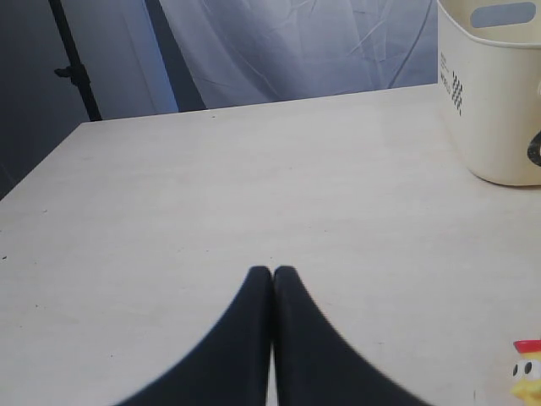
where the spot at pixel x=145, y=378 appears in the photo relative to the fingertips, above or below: Below
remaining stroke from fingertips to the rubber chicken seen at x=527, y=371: 10.3 centimetres
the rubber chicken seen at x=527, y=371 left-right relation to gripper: Right
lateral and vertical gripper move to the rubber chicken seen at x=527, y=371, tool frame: 15.9 centimetres to the right, 13.0 centimetres down
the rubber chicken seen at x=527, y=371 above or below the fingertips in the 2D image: Below
